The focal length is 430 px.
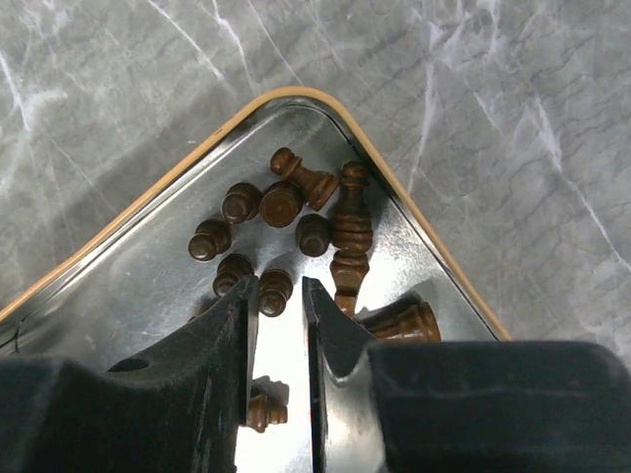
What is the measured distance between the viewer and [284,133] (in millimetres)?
177

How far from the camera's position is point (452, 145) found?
18.3 centimetres

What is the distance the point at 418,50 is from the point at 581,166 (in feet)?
0.279

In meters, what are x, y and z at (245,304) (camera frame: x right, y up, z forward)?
(-0.021, -0.020, 0.127)

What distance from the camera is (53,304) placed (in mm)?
190

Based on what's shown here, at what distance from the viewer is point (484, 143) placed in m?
0.183

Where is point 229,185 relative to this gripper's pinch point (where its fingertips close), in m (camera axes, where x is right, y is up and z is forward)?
(-0.025, 0.040, 0.033)

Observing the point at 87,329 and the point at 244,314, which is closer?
the point at 244,314

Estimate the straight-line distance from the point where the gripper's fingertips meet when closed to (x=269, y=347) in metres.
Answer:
0.058

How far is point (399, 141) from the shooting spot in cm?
18.2

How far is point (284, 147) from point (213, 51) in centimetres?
5.1

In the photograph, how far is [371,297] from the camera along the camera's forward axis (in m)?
0.192

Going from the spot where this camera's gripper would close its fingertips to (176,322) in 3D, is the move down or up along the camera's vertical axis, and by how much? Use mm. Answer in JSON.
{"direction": "down", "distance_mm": 22}

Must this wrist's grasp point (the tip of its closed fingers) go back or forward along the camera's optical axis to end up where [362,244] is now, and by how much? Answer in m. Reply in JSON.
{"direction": "forward", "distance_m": 0.021}

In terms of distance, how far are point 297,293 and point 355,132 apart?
0.089 metres

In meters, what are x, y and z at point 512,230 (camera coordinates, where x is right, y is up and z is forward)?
(0.086, 0.003, 0.190)

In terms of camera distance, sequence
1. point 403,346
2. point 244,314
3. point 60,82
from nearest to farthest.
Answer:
point 403,346
point 244,314
point 60,82

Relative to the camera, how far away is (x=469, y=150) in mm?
183

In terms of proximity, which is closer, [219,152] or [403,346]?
[403,346]

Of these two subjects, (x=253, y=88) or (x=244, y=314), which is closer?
(x=244, y=314)

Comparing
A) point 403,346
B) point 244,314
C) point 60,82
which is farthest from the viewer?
point 60,82

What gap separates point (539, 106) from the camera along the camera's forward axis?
180 millimetres

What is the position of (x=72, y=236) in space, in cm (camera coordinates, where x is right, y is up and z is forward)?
(-11.0, 0.0, 18.8)

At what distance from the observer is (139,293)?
0.626ft

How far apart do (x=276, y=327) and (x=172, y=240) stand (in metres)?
0.061

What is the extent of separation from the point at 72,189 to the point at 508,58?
7.61 inches

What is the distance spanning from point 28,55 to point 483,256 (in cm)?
21.4
